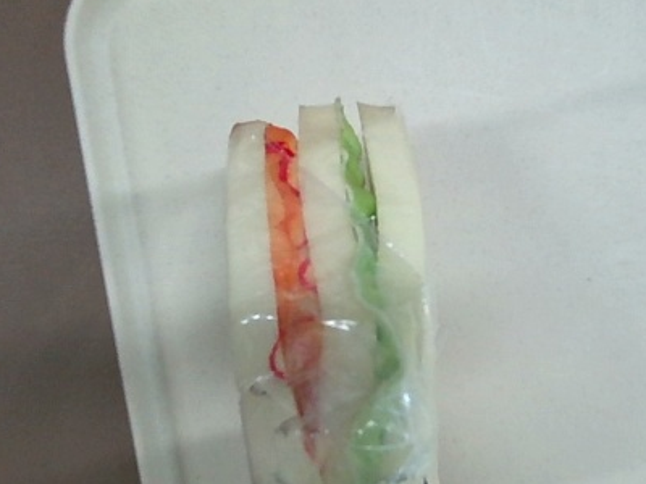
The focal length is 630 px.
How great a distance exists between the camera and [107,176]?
239 mm

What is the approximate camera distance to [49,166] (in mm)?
247

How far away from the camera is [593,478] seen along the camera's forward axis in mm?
229

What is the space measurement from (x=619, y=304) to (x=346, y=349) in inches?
5.73

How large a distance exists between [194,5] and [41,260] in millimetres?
111

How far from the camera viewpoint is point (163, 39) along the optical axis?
23.8 centimetres

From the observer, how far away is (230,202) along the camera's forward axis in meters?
0.147

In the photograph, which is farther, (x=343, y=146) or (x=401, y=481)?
(x=343, y=146)

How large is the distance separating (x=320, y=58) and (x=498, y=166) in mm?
76

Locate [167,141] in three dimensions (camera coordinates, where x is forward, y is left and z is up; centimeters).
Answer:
(24.0, 5.6, 3.7)

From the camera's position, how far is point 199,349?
0.791 feet

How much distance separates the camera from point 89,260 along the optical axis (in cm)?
24.7

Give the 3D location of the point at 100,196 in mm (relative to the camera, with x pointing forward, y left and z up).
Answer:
(238, 79, 16)

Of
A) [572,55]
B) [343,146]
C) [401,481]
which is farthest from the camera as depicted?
[572,55]

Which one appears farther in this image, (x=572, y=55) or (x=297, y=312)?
(x=572, y=55)

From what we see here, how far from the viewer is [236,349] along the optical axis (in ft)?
0.437

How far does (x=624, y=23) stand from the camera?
0.729 feet

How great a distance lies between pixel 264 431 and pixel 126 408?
138 millimetres

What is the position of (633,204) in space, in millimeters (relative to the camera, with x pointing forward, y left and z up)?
(224, -117, 14)

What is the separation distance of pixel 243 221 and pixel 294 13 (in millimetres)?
119

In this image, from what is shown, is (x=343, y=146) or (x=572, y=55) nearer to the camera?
(x=343, y=146)

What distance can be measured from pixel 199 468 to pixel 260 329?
0.440 ft

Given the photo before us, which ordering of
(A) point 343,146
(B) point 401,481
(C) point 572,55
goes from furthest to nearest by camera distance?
(C) point 572,55, (A) point 343,146, (B) point 401,481
